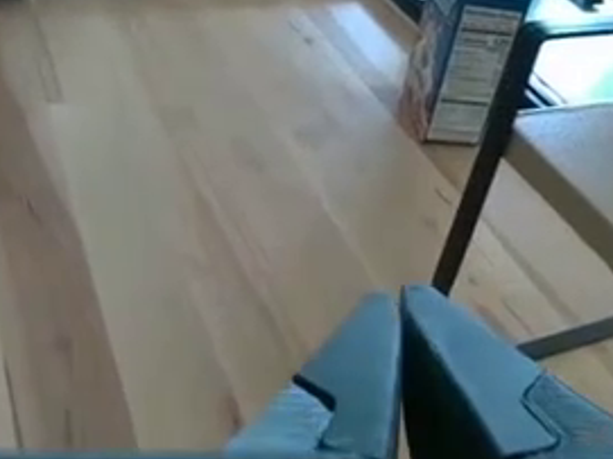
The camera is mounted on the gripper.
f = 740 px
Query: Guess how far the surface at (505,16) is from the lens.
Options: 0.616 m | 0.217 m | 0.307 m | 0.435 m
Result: 0.435 m
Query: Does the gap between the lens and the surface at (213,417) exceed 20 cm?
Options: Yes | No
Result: Yes
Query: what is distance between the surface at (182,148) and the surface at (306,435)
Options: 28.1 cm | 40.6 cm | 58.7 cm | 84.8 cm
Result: 40.6 cm
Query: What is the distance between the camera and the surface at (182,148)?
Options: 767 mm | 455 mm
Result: 455 mm
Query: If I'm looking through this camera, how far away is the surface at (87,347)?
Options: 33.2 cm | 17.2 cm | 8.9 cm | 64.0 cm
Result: 33.2 cm
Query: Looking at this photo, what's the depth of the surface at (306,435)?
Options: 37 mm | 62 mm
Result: 62 mm
